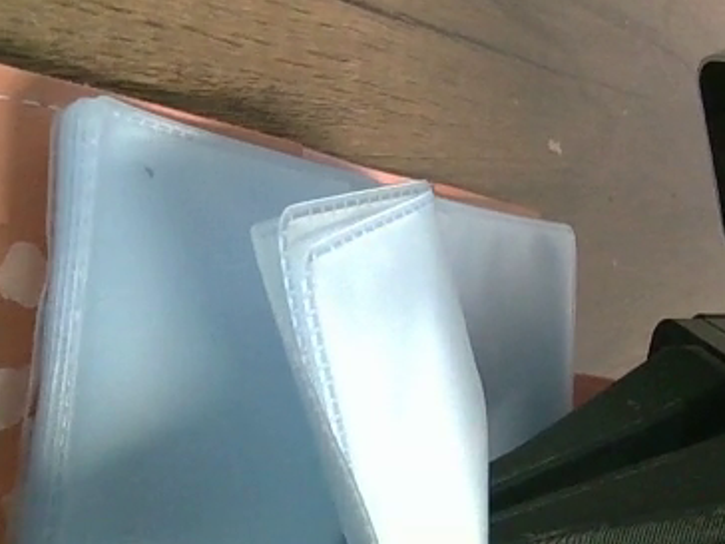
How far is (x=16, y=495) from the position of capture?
0.264 feet

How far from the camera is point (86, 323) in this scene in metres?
0.082

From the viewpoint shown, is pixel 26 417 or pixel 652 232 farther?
pixel 652 232

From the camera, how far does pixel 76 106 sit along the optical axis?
81mm

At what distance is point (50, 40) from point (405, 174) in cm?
7.5

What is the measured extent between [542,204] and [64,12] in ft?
0.460

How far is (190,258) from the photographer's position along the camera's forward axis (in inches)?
3.60

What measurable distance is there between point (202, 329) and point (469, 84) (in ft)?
0.334

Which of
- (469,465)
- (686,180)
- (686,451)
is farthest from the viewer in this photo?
(686,180)

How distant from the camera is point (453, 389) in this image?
0.340 feet

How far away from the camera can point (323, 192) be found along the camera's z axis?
11.6cm

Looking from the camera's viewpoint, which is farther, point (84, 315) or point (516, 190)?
point (516, 190)

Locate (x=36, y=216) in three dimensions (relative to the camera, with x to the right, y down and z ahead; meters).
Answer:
(-0.034, -0.006, 0.083)

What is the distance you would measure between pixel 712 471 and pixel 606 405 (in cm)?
2.8

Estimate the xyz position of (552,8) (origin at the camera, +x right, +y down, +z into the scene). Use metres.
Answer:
(0.050, -0.068, 0.210)

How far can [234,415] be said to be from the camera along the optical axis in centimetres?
9.8

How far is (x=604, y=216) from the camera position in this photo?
24.6cm

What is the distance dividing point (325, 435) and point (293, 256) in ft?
0.064

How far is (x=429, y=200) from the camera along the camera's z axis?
0.109 metres

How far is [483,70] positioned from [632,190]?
0.374ft

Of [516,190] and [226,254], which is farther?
[516,190]

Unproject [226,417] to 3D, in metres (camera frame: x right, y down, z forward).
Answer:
(-0.017, 0.018, 0.096)

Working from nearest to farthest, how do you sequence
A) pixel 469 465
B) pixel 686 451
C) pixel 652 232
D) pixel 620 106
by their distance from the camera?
pixel 469 465, pixel 686 451, pixel 620 106, pixel 652 232
